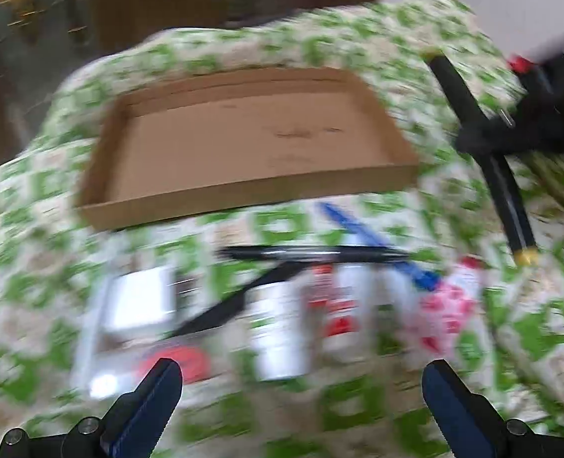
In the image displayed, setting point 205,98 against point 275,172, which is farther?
point 205,98

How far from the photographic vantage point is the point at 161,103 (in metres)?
0.349

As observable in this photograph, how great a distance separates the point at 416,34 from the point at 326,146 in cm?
24.5

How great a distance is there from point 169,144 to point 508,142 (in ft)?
1.015

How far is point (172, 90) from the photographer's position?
34.0 centimetres

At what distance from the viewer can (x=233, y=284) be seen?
0.217 metres

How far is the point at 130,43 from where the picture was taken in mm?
822

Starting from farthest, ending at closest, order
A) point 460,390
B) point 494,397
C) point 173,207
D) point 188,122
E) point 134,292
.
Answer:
point 188,122 > point 173,207 > point 134,292 > point 494,397 > point 460,390

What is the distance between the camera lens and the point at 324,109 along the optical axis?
1.181ft

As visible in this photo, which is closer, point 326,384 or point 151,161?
point 326,384

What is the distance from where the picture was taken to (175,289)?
0.218m

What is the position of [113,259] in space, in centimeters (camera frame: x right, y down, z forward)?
(-13.3, 2.0, 21.5)

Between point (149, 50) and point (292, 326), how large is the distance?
0.355 meters

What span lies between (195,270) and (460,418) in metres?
0.201

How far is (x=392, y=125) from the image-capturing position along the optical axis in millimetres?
284

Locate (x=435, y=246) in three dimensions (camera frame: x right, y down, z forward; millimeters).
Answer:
(125, 11, 229)

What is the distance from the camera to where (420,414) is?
14.0 cm

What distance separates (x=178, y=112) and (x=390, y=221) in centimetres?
28.7

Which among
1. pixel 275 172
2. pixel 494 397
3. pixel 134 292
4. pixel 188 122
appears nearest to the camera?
pixel 494 397

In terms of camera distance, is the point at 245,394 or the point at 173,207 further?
the point at 173,207

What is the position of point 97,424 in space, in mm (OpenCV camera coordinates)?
(-51, 50, 58)

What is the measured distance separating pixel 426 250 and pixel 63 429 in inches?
11.46

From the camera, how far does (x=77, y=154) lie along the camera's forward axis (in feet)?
0.945
